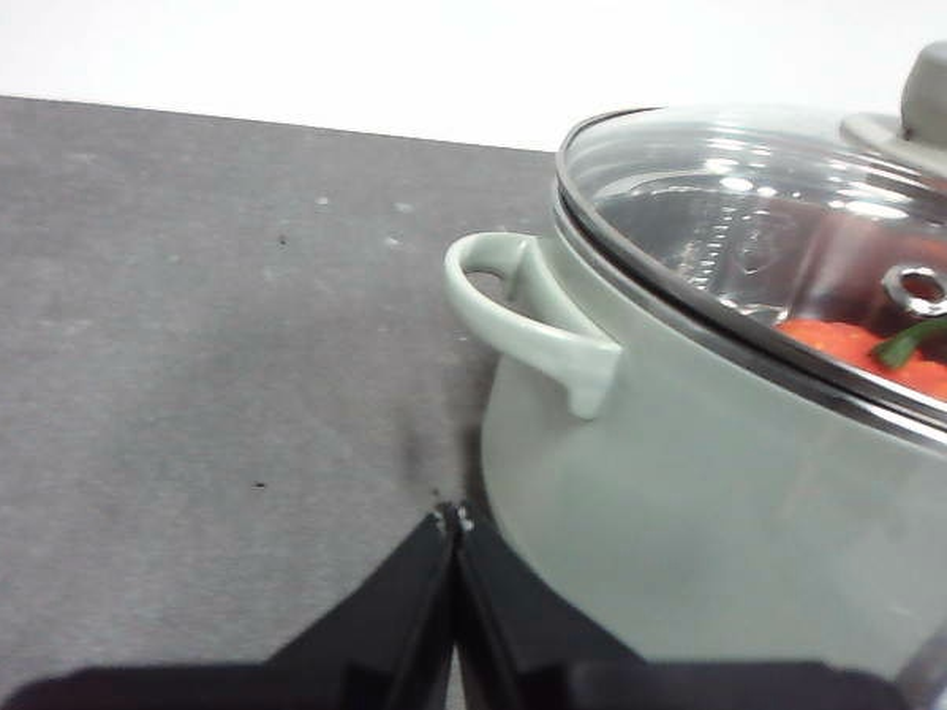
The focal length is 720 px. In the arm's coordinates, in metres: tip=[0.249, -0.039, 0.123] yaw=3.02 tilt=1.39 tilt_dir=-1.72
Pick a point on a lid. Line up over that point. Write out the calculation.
Lid: at (743, 206)
Going straight down, the gripper lands: below the image
Error right in the image ≈ 0.130 m
Error up in the image ≈ 0.219 m
Image right, in the arm's axes = (cos(yaw), sin(yaw)) = (cos(3.02), sin(3.02)) = (-0.993, 0.121)
Image up, in the arm's axes = (-sin(yaw), cos(yaw)) = (-0.121, -0.993)
Move = error right × image right + error up × image up = 0.130 × (-0.993, 0.121) + 0.219 × (-0.121, -0.993) = (-0.156, -0.202) m
Target = tip + move = (0.249, -0.039) + (-0.156, -0.202) = (0.093, -0.241) m
Distance to move = √((-0.156)² + (-0.202)²) = 0.255 m
Lined up already (within 0.02 m)? 0.255 ≥ 0.02, so no
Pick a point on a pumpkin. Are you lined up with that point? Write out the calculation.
Pumpkin: at (868, 351)
Going straight down, the gripper lands: below the image
Error right in the image ≈ 0.164 m
Error up in the image ≈ 0.143 m
Image right, in the arm's axes = (cos(yaw), sin(yaw)) = (cos(3.02), sin(3.02)) = (-0.993, 0.121)
Image up, in the arm's axes = (-sin(yaw), cos(yaw)) = (-0.121, -0.993)
Move = error right × image right + error up × image up = 0.164 × (-0.993, 0.121) + 0.143 × (-0.121, -0.993) = (-0.180, -0.122) m
Target = tip + move = (0.249, -0.039) + (-0.180, -0.122) = (0.069, -0.161) m
Distance to move = √((-0.180)² + (-0.122)²) = 0.217 m
Lined up (within 0.02 m)? 0.217 ≥ 0.02, so no
